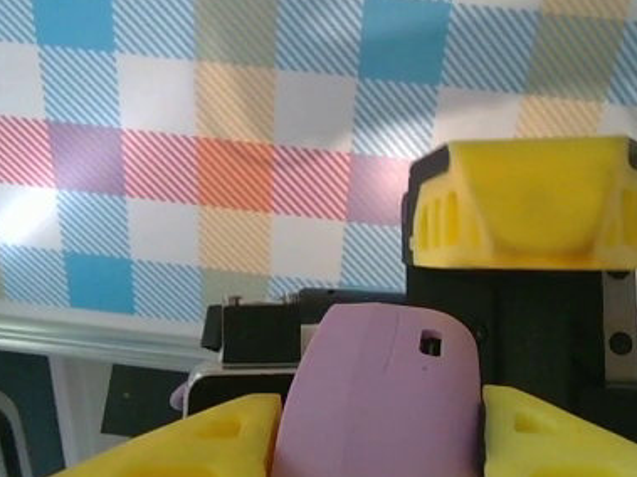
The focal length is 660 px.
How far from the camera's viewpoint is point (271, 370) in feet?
0.609

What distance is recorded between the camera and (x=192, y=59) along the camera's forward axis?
702mm

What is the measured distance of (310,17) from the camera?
25.98 inches

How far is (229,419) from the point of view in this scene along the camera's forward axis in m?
0.085

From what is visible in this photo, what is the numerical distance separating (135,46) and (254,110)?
14.3cm

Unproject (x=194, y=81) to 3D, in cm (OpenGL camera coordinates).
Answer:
(-13.4, 17.1, -71.4)

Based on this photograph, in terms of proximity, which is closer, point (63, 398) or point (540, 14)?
point (540, 14)

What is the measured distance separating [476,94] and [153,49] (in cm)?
34.7

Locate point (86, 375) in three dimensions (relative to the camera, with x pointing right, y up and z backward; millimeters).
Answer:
(-335, -197, -999)

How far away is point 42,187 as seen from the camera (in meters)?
0.817

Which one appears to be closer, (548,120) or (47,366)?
(548,120)

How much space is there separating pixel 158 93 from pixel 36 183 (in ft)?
0.686

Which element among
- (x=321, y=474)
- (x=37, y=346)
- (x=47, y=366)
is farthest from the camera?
(x=47, y=366)

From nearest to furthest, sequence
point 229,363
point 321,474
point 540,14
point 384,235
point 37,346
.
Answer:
point 321,474, point 229,363, point 540,14, point 384,235, point 37,346

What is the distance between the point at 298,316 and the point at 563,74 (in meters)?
0.559

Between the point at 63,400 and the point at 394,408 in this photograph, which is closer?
the point at 394,408

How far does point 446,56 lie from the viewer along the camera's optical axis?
2.164 feet

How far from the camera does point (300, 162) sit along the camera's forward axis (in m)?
0.742

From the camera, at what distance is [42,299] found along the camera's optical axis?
35.68 inches

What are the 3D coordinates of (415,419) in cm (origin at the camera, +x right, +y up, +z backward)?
(1.2, -2.2, -8.2)

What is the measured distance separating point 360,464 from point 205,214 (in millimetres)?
734

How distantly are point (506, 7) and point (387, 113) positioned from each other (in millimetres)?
163

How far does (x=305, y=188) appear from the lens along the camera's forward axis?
758mm
